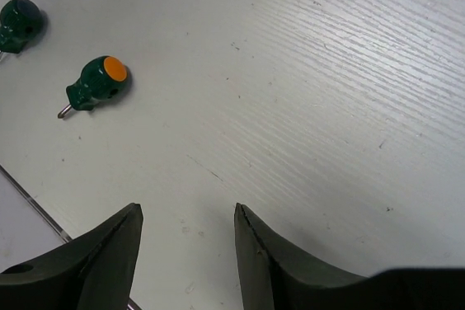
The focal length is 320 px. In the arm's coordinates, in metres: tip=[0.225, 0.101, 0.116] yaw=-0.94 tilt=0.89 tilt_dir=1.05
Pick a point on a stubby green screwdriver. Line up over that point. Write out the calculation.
Stubby green screwdriver: pixel (21, 25)
Going straight down, the gripper lands at: (256, 185)
Offset right in the picture ≈ -0.226 m
Offset up in the picture ≈ 0.144 m
Picture right, in the arm's axes = (cos(yaw), sin(yaw)) = (cos(-0.94), sin(-0.94)) = (0.590, -0.808)
Picture up, in the arm's axes = (-sin(yaw), cos(yaw)) = (0.808, 0.590)
Move = offset right × picture right + offset up × picture up = -0.226 × (0.590, -0.808) + 0.144 × (0.808, 0.590) = (-0.017, 0.268) m
Target = tip + move = (0.225, 0.101) + (-0.017, 0.268) = (0.208, 0.369) m
Length of the move = √((-0.017)² + 0.268²) = 0.269 m
Lined up already (within 0.02 m)? 0.269 ≥ 0.02, so no
